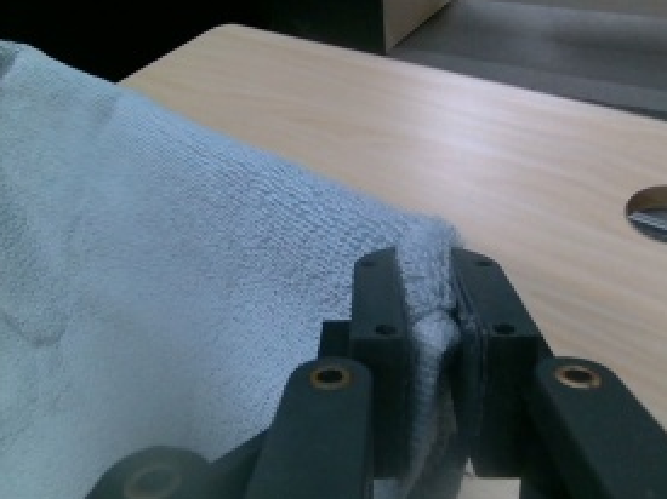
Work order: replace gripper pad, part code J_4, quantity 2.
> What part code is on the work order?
The part code is J_4.
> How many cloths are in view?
There is one cloth in view.
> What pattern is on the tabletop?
Light wood grain
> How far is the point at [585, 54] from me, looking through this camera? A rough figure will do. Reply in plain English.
That's 153 centimetres.
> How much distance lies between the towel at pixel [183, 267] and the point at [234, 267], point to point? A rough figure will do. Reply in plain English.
Estimated: 3 centimetres.
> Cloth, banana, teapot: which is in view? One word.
Cloth
